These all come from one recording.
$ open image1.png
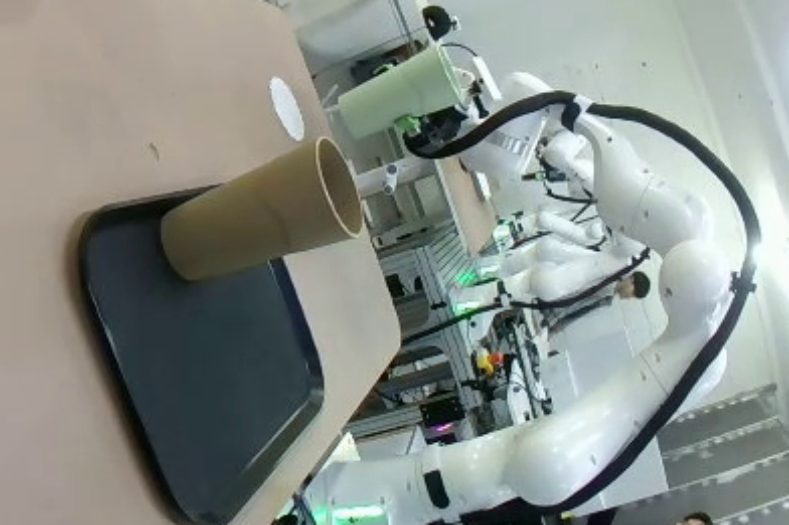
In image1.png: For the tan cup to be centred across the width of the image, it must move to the right.
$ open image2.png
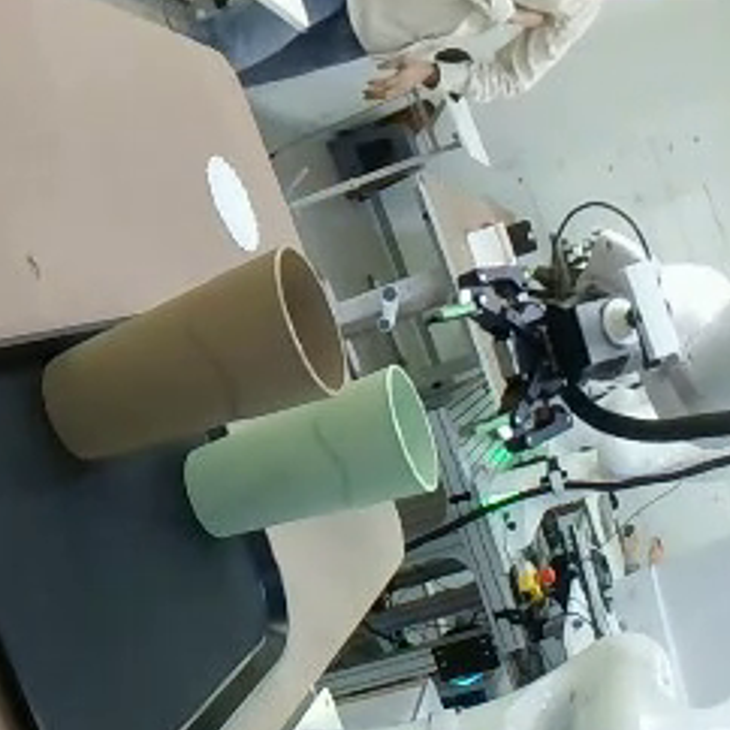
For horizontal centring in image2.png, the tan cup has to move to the right.
